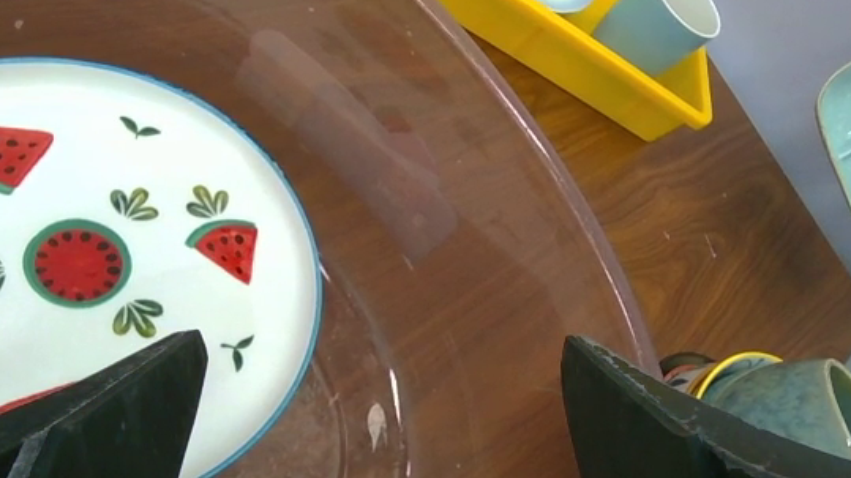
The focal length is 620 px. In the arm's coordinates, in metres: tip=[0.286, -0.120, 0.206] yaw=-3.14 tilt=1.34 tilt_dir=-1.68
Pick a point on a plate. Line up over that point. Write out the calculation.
Plate: pixel (93, 216)
Spot straight below the gripper: (237, 441)
Gap right in the picture ≈ -0.076 m
Gap up in the picture ≈ 0.092 m
Picture right, in the arm's axes = (cos(yaw), sin(yaw)) = (cos(-3.14), sin(-3.14)) = (-1.000, -0.002)
Picture up, in the arm's axes = (-sin(yaw), cos(yaw)) = (0.002, -1.000)
Move = gap right × picture right + gap up × picture up = -0.076 × (-1.000, -0.002) + 0.092 × (0.002, -1.000) = (0.076, -0.092) m
Goal = tip + move = (0.286, -0.120) + (0.076, -0.092) = (0.362, -0.212) m
Distance to move = √(0.076² + (-0.092)²) = 0.119 m
Lined up before moving (within 0.02 m)? 0.119 ≥ 0.02, so no
